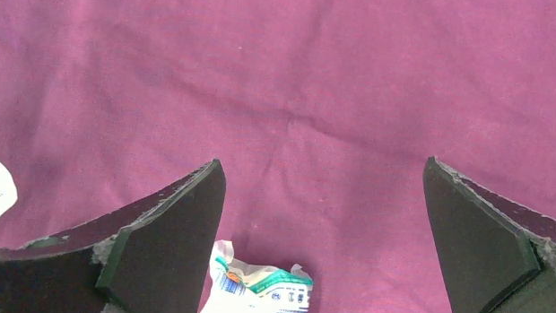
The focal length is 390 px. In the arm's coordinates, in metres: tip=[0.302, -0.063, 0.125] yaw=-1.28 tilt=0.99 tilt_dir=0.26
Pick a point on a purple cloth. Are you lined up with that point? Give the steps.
Purple cloth: at (317, 46)
Where the gripper would land if it went straight down: (317, 167)
Gap right in the picture ≈ 0.000 m
Gap up in the picture ≈ 0.084 m
Picture right, in the arm's axes = (cos(yaw), sin(yaw)) = (cos(-1.28), sin(-1.28)) = (0.287, -0.958)
Picture up, in the arm's axes = (-sin(yaw), cos(yaw)) = (0.958, 0.287)
Move = gap right × picture right + gap up × picture up = 0.000 × (0.287, -0.958) + 0.084 × (0.958, 0.287) = (0.080, 0.024) m
Target = tip + move = (0.302, -0.063) + (0.080, 0.024) = (0.382, -0.039) m
Distance to move = √(0.080² + 0.024²) = 0.084 m
Lined up (within 0.02 m)? 0.084 ≥ 0.02, so no
